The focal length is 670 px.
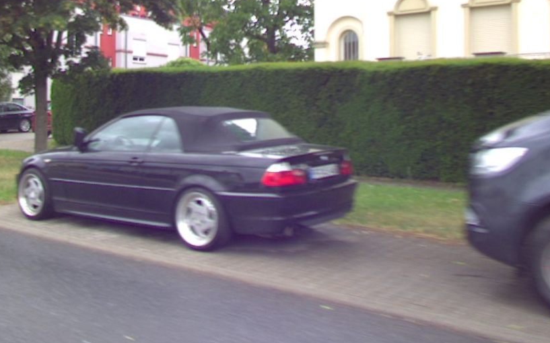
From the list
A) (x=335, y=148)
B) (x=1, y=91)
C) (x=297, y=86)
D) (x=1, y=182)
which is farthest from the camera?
(x=1, y=91)

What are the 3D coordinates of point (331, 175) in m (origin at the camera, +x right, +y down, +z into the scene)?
(0.54, 0.03, 6.65)

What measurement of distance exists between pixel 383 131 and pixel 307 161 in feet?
25.6

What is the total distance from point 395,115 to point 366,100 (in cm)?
70

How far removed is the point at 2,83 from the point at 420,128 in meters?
28.5

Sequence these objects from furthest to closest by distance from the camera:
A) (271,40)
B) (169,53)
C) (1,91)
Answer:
1. (169,53)
2. (1,91)
3. (271,40)

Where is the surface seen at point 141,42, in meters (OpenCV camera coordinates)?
(-9.57, -8.91, 46.91)

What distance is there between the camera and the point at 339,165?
6.80m

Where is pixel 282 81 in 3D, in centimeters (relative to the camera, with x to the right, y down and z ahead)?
(16, -199, 1517)

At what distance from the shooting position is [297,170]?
6225 mm

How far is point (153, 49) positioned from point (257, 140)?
43.3m

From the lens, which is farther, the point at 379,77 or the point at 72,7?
the point at 379,77

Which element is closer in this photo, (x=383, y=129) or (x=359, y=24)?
(x=383, y=129)

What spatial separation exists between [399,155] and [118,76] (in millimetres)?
8926

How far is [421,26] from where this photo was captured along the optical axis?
2160 centimetres

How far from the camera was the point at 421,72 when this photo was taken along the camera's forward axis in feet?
43.8

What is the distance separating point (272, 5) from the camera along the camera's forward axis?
2904 centimetres

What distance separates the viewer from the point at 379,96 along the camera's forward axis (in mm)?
13824

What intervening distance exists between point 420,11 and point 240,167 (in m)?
16.8

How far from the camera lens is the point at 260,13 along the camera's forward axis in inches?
1122

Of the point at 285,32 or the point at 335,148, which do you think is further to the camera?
the point at 285,32

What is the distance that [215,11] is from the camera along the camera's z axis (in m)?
28.8

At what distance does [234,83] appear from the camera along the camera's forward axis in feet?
52.4
